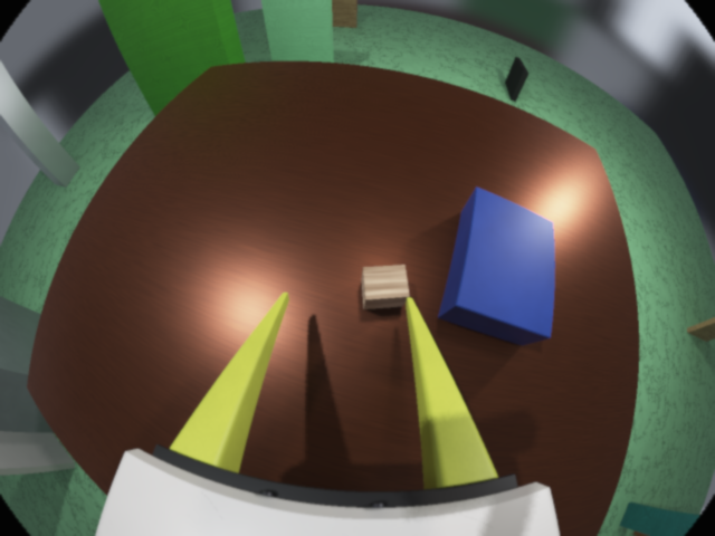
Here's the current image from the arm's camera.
The box at (502, 271) and the spot at (585, 214) sit about 20.5 cm from each other.
The block at (384, 286) and the spot at (456, 202) sit about 11.8 cm from each other.
The spot at (298, 112) and the spot at (365, 271) sit about 22.9 cm from each other.
The spot at (504, 128) and the spot at (120, 189) sit about 51.3 cm from each other.
